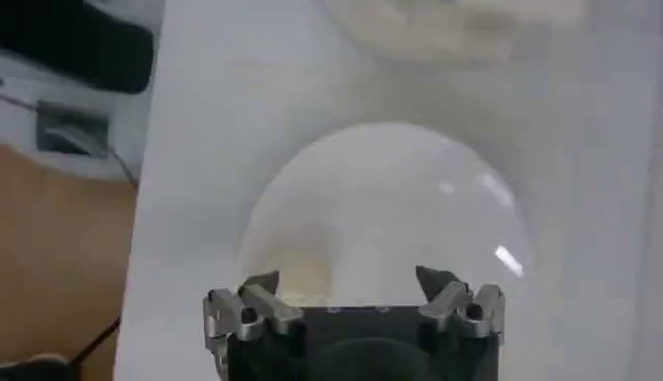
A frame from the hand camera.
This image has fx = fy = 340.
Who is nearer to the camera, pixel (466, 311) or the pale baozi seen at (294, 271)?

That would be pixel (466, 311).

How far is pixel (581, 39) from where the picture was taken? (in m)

Approximately 0.401 metres.

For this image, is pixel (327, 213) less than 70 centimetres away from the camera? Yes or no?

Yes

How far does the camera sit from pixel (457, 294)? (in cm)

The camera is 14.4 centimetres from pixel (457, 294).

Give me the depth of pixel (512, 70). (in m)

Somewhere near 0.393 metres.

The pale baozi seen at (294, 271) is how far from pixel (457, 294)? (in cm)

approx 23.9 centimetres

